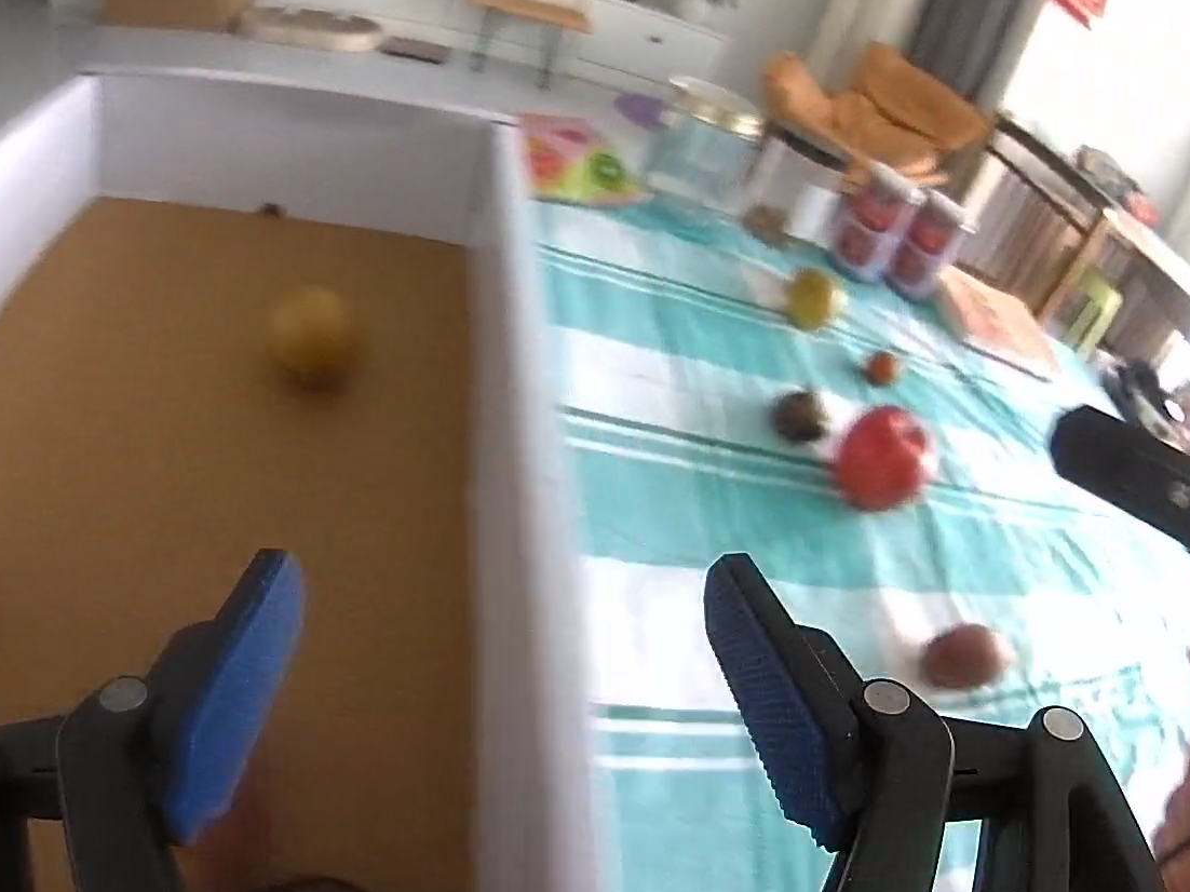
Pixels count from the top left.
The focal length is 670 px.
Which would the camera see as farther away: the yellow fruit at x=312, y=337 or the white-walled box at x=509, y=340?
the yellow fruit
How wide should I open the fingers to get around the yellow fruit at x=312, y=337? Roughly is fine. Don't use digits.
forty-eight millimetres
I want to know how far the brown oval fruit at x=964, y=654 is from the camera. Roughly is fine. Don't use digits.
two hundred seventy-two millimetres
